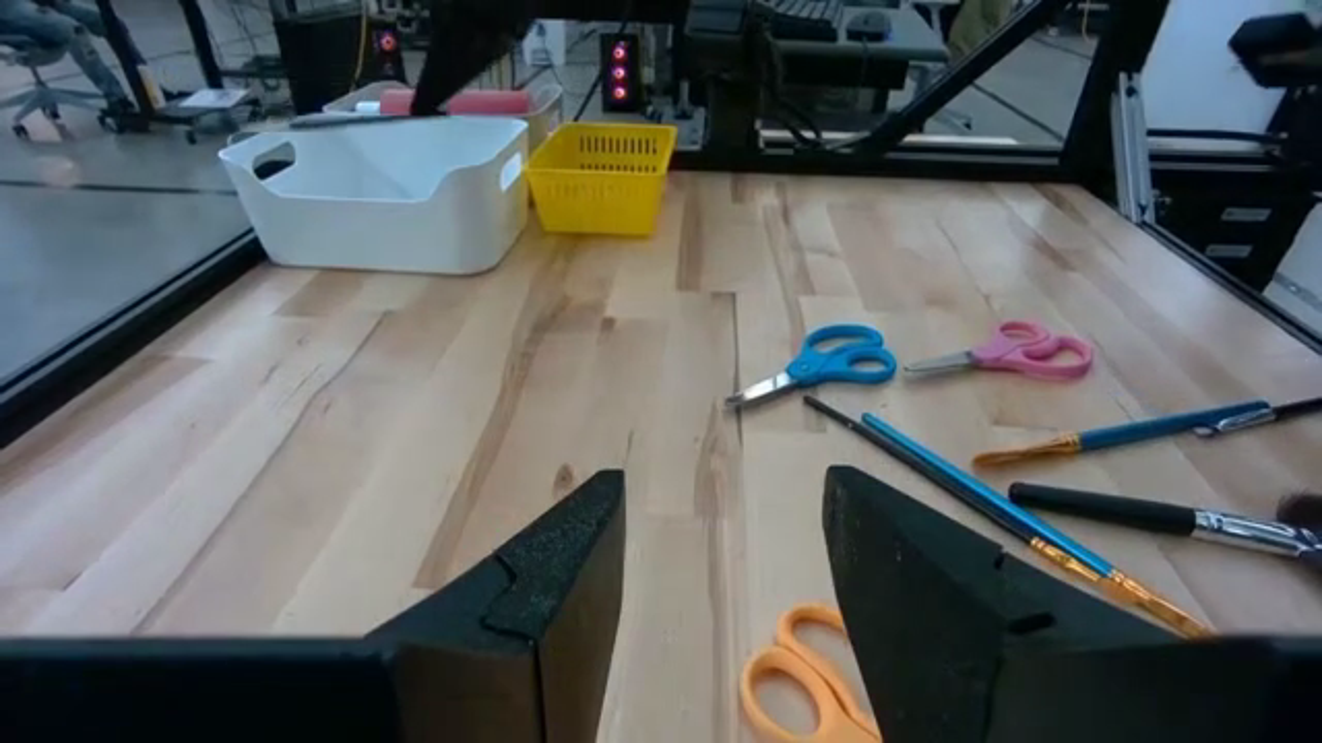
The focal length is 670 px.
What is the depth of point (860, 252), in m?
0.54
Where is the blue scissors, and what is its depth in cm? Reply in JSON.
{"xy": [856, 362], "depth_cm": 40.1}
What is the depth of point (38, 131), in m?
3.66
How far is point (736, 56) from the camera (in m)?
0.65
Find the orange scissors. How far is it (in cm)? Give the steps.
Position in the image: (792, 651)
Edges: (742, 705), (838, 673)
Span in pixels = √((838 - 742)² + (705 - 673)²) = 101 px
Real span ≈ 3.5 cm
Depth = focal length · real span / span in pixels = 670 · 3.5 / 101 = 23.2 cm
